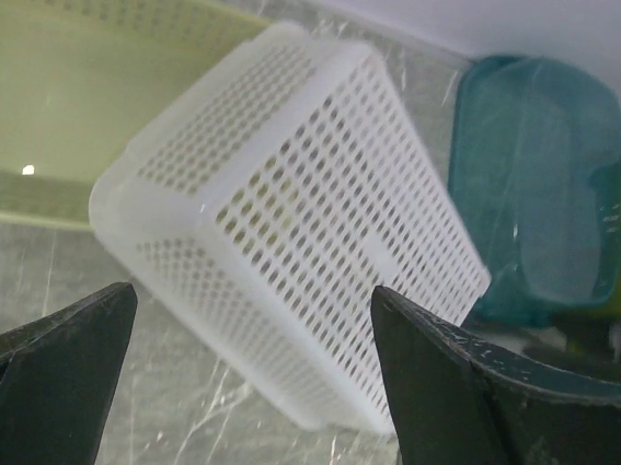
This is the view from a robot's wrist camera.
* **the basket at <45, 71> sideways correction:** left: 21.1cm
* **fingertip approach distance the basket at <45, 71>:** 28.8cm
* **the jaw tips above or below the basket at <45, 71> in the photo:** below
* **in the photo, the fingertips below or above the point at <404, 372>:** above
